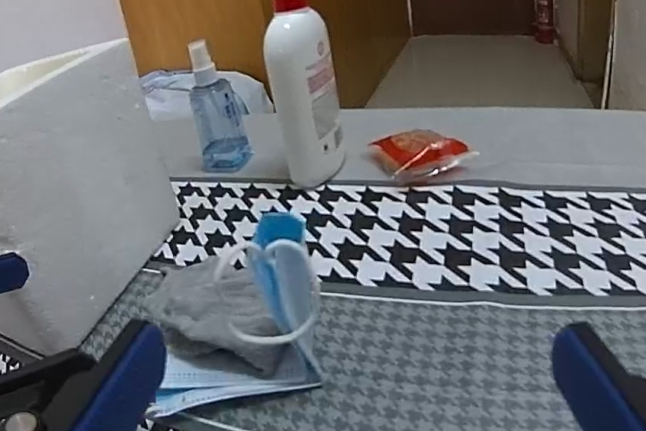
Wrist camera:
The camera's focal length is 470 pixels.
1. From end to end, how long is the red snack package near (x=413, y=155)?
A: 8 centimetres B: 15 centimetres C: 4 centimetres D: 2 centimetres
A: 8 centimetres
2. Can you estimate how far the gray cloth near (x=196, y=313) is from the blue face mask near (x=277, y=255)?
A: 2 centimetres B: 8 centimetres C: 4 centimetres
B: 8 centimetres
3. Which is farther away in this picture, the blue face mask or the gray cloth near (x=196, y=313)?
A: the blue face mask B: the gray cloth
B: the gray cloth
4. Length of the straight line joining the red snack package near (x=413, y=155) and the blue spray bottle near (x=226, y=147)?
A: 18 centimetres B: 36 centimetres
A: 18 centimetres
